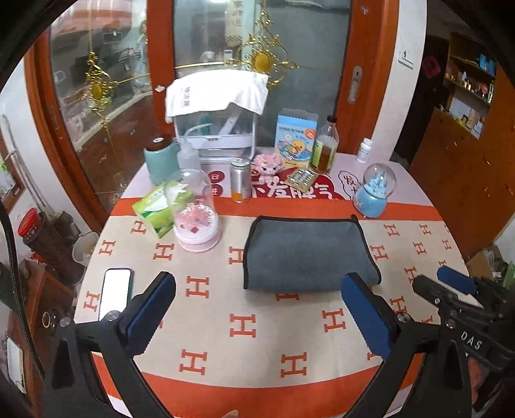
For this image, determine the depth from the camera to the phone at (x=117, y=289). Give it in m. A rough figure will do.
0.32m
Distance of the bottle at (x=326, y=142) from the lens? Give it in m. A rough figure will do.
0.55m
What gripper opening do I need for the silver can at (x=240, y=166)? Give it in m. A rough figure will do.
0.05m
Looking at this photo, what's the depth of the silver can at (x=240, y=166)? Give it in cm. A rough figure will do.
45cm
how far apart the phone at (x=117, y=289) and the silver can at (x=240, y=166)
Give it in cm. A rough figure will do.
40cm
